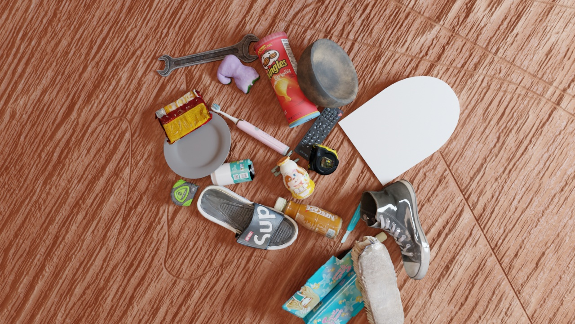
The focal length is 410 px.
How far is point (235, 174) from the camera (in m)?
0.991
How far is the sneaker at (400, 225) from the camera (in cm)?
96.5
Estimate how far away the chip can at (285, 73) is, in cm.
99.4
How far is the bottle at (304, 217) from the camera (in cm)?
100.9
